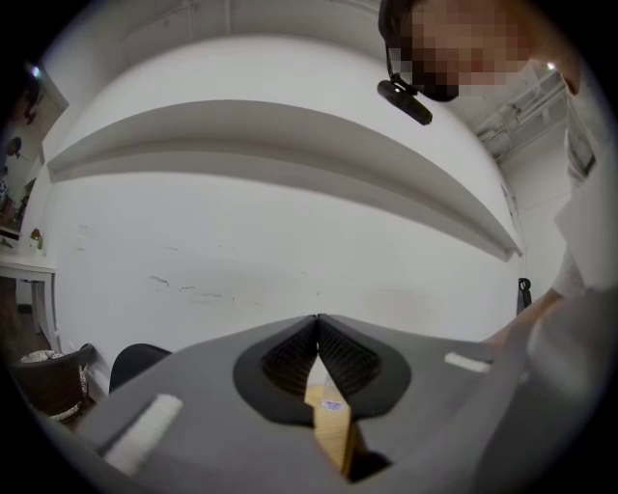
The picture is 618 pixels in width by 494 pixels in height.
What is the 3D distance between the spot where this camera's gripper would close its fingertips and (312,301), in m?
0.275

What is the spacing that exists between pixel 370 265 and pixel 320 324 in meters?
0.367

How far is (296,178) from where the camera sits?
428 mm

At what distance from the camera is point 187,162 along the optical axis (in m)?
0.359

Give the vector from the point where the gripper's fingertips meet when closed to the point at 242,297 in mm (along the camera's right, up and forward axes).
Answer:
(-178, -76, 223)

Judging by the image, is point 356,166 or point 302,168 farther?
point 356,166

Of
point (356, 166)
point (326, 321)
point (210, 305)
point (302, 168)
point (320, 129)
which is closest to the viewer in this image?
point (326, 321)

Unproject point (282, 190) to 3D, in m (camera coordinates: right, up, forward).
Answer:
(-0.084, 0.165, 0.411)

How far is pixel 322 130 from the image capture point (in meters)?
0.353

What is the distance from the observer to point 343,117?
0.304m

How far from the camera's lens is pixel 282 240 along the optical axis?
0.384m

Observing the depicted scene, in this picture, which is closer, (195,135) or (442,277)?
(195,135)

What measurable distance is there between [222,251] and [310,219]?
0.834 ft

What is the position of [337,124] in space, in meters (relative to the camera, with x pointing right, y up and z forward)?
(0.073, 0.333, 0.327)

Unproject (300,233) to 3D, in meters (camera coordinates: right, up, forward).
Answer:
(-0.028, 0.034, 0.398)

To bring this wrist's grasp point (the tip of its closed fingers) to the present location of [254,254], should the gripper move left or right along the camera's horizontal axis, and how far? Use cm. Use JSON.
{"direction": "left", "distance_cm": 15.4}

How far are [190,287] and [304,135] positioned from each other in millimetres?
534

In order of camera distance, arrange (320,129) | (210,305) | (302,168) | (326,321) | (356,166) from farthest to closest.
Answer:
(356,166) → (302,168) → (320,129) → (210,305) → (326,321)

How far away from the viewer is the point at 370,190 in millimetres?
481

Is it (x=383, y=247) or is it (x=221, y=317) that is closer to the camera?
(x=221, y=317)

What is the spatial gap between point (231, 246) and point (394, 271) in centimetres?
50.0

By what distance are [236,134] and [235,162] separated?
103mm

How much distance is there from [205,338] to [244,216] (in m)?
0.341

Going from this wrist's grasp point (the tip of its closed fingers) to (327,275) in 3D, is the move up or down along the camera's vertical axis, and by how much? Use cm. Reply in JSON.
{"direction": "down", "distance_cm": 2.7}

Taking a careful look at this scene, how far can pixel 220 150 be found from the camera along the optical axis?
39.1 centimetres

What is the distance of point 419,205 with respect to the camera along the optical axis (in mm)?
531

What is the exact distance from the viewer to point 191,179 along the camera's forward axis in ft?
1.163
